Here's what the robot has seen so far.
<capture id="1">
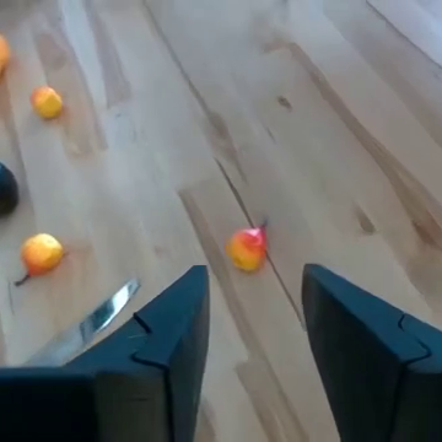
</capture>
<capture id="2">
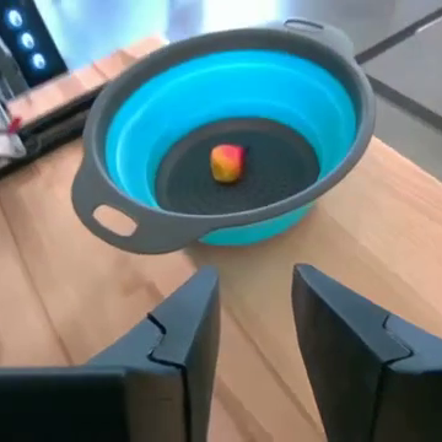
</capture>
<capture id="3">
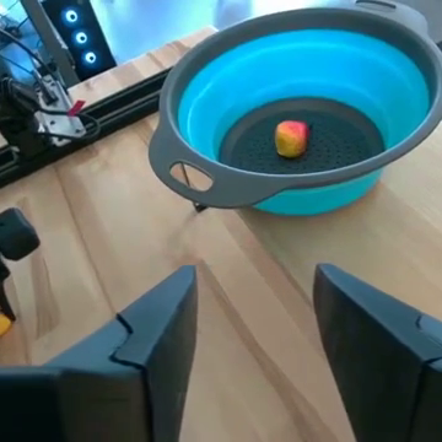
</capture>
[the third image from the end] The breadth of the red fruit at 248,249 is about 3 cm.
